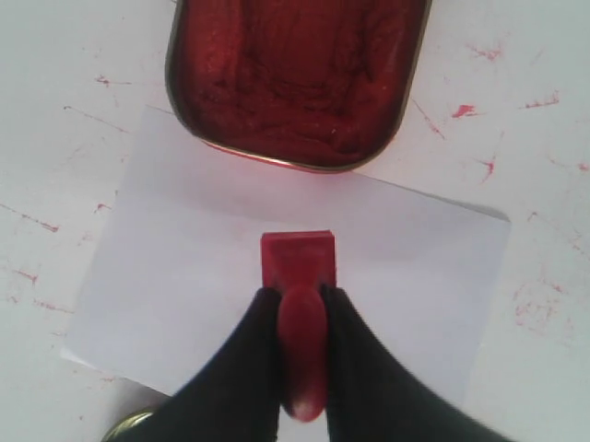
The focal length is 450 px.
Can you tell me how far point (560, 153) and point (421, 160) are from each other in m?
0.052

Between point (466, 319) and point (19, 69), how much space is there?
0.658ft

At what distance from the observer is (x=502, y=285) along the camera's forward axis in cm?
17.6

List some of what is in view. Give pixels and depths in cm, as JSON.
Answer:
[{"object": "small red plastic T-shaped stamp", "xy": [298, 257], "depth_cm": 12.1}]

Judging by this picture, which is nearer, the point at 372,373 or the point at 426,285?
the point at 372,373

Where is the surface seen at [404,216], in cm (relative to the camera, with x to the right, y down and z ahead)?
(4.3, 0.7, 17.7)

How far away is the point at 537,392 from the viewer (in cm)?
17.6

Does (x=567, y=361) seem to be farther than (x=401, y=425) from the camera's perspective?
Yes

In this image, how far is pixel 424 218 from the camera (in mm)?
177

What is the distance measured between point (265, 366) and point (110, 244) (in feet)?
0.398

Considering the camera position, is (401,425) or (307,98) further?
(307,98)

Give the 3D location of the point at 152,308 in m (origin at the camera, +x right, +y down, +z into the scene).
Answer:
(-0.056, 0.043, 0.181)

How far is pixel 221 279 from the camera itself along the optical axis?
180mm

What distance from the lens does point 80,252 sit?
182 millimetres

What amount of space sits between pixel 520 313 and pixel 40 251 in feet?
0.622

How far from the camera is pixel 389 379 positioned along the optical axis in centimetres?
7.5

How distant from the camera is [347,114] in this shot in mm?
165

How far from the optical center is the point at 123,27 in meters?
0.179
